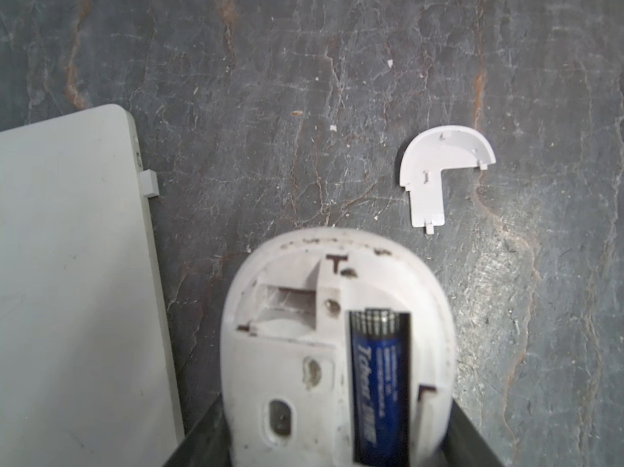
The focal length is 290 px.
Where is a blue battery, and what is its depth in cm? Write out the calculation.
Position in the image: (379, 326)
Endpoints: (354, 389), (408, 389)
Span in the image = 408 - 354 = 54 px
Physical span ~ 1.3 cm
Depth = focal length * physical span / span in the image = 290 * 1.3 / 54 = 7.0 cm
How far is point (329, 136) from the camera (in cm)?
18.2
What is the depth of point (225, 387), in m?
0.077
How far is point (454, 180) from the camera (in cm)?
17.6
